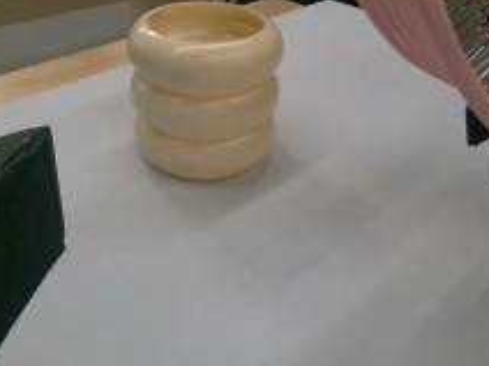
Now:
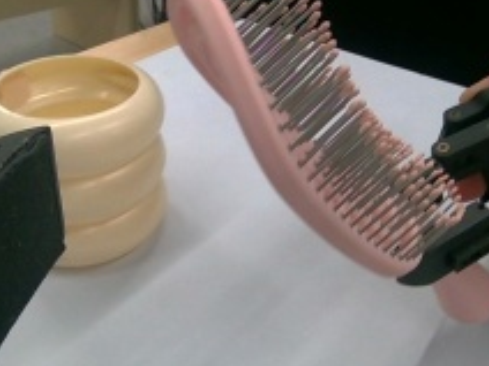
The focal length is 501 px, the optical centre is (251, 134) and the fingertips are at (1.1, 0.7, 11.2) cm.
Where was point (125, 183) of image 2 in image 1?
[245, 109]
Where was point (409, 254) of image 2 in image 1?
out of view
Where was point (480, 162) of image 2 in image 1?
out of view
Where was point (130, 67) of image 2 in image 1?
[255, 14]
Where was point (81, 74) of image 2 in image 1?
[209, 20]
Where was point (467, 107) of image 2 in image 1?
out of view
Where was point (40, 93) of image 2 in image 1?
[176, 32]
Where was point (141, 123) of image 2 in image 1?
[264, 57]
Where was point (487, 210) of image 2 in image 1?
out of view
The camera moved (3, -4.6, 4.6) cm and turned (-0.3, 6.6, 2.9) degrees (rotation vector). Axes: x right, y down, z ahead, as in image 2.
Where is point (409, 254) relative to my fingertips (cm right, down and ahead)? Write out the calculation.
In image 1: out of view, so can't triangulate
Depth ≈ 15.9 cm
Right of the camera = (x - centre x) × depth / focal length = (409 - 251) × 15.9 / 501 = 5.0 cm
Down from the camera = (y - centre y) × depth / focal length = (254 - 134) × 15.9 / 501 = 3.8 cm
From the fingertips = (right, down, depth) - fingertips = (5.0, 3.8, 15.9) - (1.1, 0.7, 11.2) = (3.9, 3.1, 4.7) cm
Between the fingers? no
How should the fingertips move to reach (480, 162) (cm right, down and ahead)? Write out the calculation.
In image 1: out of view, so can't triangulate
Depth ≈ 21.6 cm
Right of the camera = (x - centre x) × depth / focal length = (480 - 251) × 21.6 / 501 = 9.9 cm
Down from the camera = (y - centre y) × depth / focal length = (162 - 134) × 21.6 / 501 = 1.2 cm
From the fingertips = (right, down, depth) - fingertips = (9.9, 1.2, 21.6) - (1.1, 0.7, 11.2) = (8.8, 0.5, 10.4) cm
Between the fingers? no
